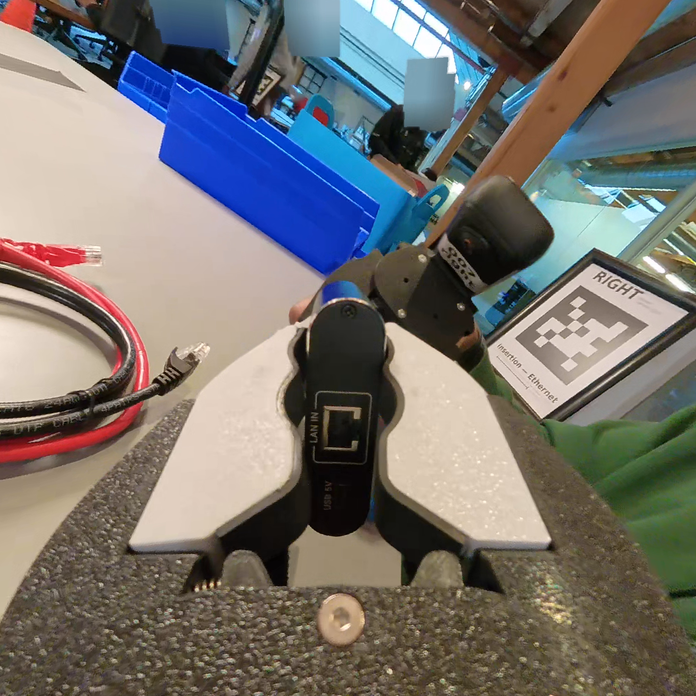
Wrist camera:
At what distance from the camera does the black switch at (342, 426) appear? Roughly is fine. Tell me briefly.
Answer: Around 4 inches.
For pixel (614, 116) and pixel (328, 319), whose distance to the camera is larger? Answer in a sentence.
Answer: The farther one is pixel (614, 116).
What's the distance from my viewpoint to pixel (515, 131)? Roughly is fine. Tell me briefly.
Answer: Maybe 62 inches.
Of pixel (189, 494) and pixel (556, 273), is the latter farther from the camera? Yes or no?
Answer: Yes
Find the distance between pixel (52, 302) and the camera. Roughly is fine. Answer in a sentence.
Answer: It's 8 inches away.
Can you tell how far pixel (181, 122) is from the camera? Roughly is fine. Answer in a sentence.
Answer: Pixel (181, 122) sits about 19 inches away.
